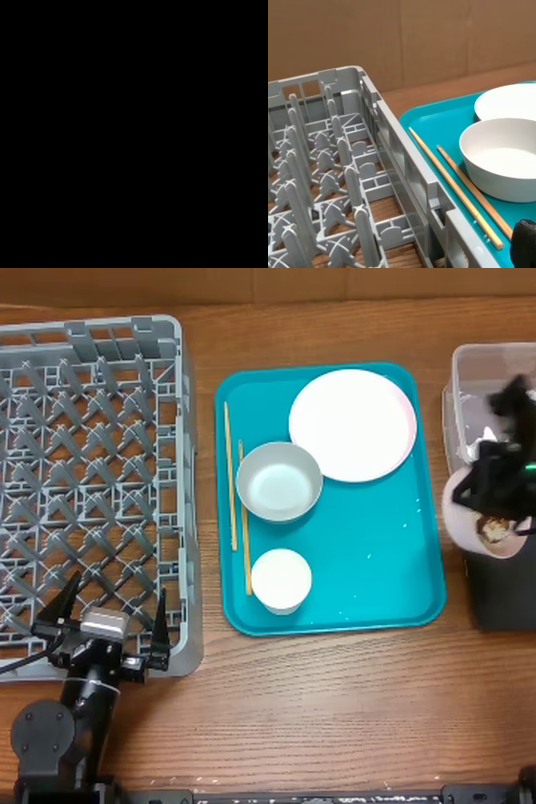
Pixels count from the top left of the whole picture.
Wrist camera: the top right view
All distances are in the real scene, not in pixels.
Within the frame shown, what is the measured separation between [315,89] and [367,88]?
0.134 meters

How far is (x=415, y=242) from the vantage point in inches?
11.25

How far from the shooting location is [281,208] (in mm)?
330

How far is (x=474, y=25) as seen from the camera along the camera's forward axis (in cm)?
60.9

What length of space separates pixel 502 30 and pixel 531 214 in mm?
449

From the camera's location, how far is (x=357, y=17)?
0.531 metres

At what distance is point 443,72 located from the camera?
0.640 metres

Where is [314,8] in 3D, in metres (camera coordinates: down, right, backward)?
(-0.224, -0.157, -0.501)

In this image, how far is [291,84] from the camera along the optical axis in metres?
0.453

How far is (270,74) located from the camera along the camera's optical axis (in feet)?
1.747

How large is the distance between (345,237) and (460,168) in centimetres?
17.6

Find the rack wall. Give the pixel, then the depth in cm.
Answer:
[382,118], 33.2 cm

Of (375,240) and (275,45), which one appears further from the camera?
(275,45)

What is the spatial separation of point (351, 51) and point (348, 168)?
14.62 inches

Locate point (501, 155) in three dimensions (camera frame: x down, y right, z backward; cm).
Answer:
(2.7, 12.4, -38.2)

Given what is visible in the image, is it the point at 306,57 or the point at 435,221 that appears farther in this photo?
the point at 306,57

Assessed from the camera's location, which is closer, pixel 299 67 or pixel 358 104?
pixel 358 104

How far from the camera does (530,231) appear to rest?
0.090 metres
